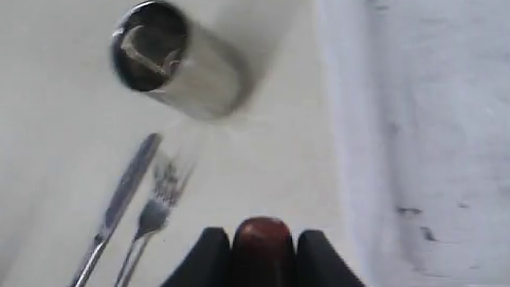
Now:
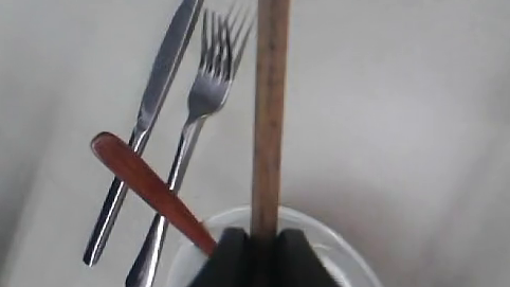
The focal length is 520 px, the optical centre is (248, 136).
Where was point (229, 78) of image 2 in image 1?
[172, 205]
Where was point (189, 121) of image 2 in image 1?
[138, 236]
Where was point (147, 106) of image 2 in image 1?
[107, 222]
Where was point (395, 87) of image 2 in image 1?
[292, 219]
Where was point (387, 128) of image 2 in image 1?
hidden
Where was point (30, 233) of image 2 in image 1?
out of view
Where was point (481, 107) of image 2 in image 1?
[351, 239]
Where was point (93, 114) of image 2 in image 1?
[62, 226]
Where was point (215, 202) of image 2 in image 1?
out of view
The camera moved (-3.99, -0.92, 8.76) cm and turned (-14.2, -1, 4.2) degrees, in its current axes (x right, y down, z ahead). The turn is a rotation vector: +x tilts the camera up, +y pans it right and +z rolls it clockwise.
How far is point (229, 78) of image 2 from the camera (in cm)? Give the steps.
Match in image 1: (172, 205)
Lens distortion: small
With the camera's turn undone = (172, 205) rotated by (14.2, 1, -4.2) degrees = (182, 81)
Shift in x = 182 − 229 = -47 px
Pixels from centre = 182 − 248 = -66 px
Depth = (focal length × move right − pixels from centre × move ahead) / shift = (520 × (-3.99) − (-66) × 8.76) / (-47) = (-2074.8 − (-578.16)) / (-47) = -1496.64 / (-47) = 31.8 cm
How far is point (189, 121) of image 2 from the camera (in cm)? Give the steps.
Match in image 1: (138, 236)
Lens distortion: small
With the camera's turn undone = (138, 236) rotated by (14.2, 1, -4.2) degrees = (152, 113)
Shift in x = 152 − 189 = -37 px
Pixels from centre = 152 − 248 = -96 px
Depth = (focal length × move right − pixels from centre × move ahead) / shift = (520 × (-3.99) − (-96) × 8.76) / (-37) = (-2074.8 − (-840.96)) / (-37) = -1233.84 / (-37) = 33.3 cm
